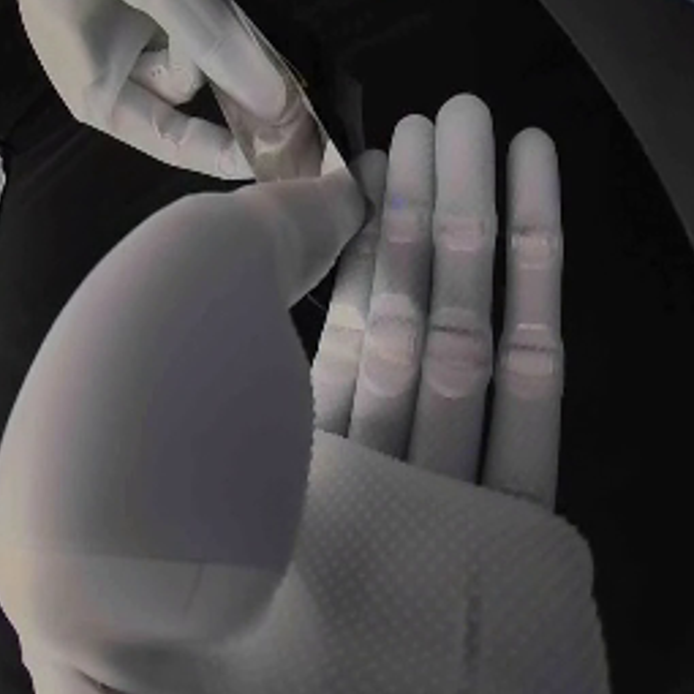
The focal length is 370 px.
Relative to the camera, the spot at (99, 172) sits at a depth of 79.4 cm.
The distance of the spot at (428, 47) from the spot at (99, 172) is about 87.4 cm.
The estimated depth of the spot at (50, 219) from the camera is 82.5 cm.
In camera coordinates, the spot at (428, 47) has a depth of 61.3 cm.
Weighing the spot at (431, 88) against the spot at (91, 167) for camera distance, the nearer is the spot at (431, 88).
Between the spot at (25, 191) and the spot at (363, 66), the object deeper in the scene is the spot at (25, 191).
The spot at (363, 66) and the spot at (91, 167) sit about 78.5 cm from each other.
